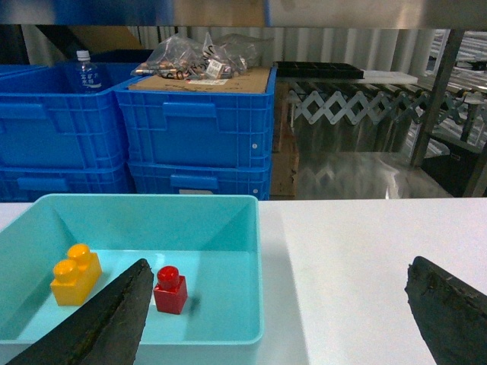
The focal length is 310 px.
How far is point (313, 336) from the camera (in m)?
0.362
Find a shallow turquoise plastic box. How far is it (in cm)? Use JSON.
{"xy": [205, 235], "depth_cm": 47.4}
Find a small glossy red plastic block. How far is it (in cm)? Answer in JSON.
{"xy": [170, 290], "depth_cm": 36.5}
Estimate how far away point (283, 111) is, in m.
1.009
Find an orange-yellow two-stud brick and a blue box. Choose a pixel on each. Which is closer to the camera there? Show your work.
Orange-yellow two-stud brick: pixel (77, 274), depth ≈ 37.8 cm
Blue box: pixel (210, 129), depth ≈ 62.5 cm
Depths: 37.8 < 62.5
Closer to the camera: orange-yellow two-stud brick
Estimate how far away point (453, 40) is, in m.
1.146
